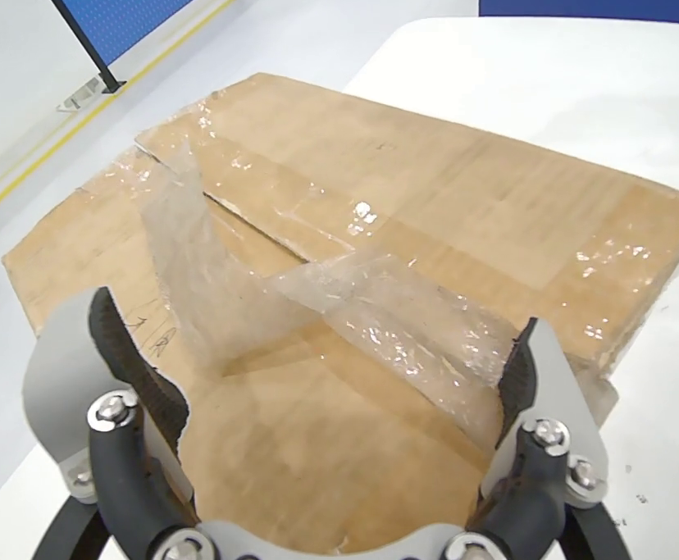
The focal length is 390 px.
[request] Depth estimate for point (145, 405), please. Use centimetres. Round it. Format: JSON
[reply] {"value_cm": 9}
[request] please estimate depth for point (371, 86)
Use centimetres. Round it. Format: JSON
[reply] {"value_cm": 59}
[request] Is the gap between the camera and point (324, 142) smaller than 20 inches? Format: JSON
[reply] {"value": true}
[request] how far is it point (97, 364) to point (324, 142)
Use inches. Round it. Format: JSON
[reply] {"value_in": 7}
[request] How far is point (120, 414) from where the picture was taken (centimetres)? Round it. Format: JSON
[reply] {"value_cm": 8}
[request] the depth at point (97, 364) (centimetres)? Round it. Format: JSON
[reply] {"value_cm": 8}
